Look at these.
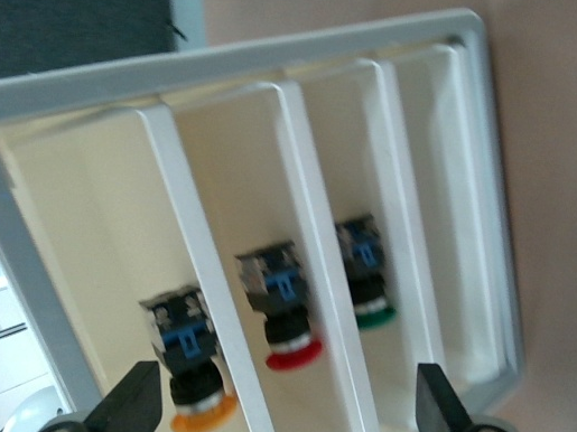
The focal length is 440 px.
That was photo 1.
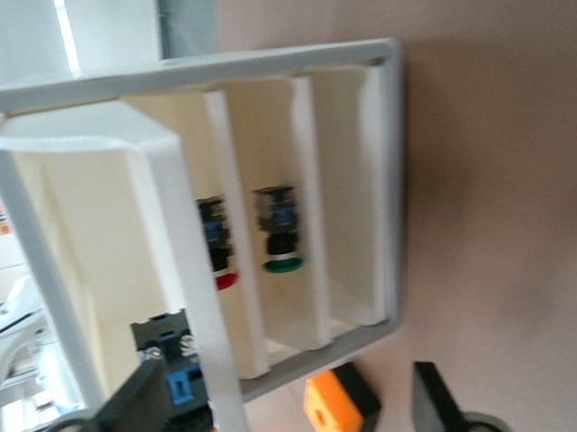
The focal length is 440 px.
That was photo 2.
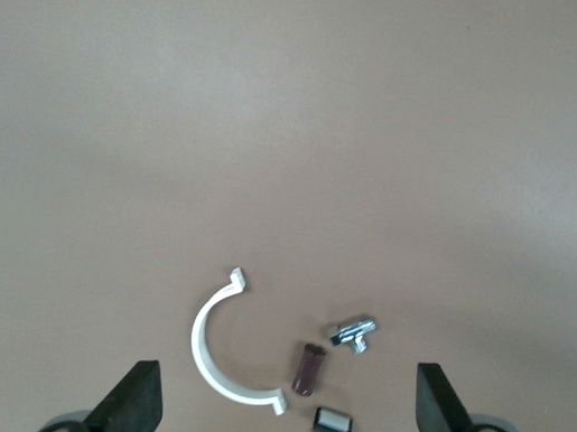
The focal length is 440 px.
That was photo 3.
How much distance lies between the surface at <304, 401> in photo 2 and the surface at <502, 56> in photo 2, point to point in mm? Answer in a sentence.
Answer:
The straight-line distance between the surface at <304, 401> in photo 2 and the surface at <502, 56> in photo 2 is 687 millimetres.
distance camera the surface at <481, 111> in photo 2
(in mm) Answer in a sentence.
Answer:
From the lens, the surface at <481, 111> in photo 2 is about 293 millimetres away.
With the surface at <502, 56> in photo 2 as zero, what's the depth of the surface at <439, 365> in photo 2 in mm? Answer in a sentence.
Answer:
The distance from the camera to the surface at <439, 365> in photo 2 exceeds that to the surface at <502, 56> in photo 2 by 131 millimetres.
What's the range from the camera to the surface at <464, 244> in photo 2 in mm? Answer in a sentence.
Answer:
The surface at <464, 244> in photo 2 is at a depth of 337 millimetres.
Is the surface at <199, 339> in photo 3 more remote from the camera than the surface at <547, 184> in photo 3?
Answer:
Yes.
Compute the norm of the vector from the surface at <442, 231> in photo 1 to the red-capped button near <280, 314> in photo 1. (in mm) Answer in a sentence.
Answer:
The distance from the surface at <442, 231> in photo 1 to the red-capped button near <280, 314> in photo 1 is 152 millimetres.
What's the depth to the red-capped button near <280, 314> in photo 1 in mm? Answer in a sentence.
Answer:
The red-capped button near <280, 314> in photo 1 sits 275 millimetres from the camera.
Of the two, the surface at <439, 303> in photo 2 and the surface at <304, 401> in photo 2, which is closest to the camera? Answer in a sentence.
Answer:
Of the surface at <439, 303> in photo 2 and the surface at <304, 401> in photo 2, the lower depth value goes to the surface at <439, 303> in photo 2.
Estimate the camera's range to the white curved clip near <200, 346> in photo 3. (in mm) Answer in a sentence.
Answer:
The camera sees the white curved clip near <200, 346> in photo 3 at a depth of 576 millimetres.
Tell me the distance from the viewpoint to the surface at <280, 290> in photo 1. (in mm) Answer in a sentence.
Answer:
Measured from the camera, the surface at <280, 290> in photo 1 is 268 millimetres away.
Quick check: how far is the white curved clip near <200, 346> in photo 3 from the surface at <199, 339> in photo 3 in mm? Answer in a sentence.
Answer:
In the real scene, the white curved clip near <200, 346> in photo 3 and the surface at <199, 339> in photo 3 are separated by 10 millimetres, point to point.
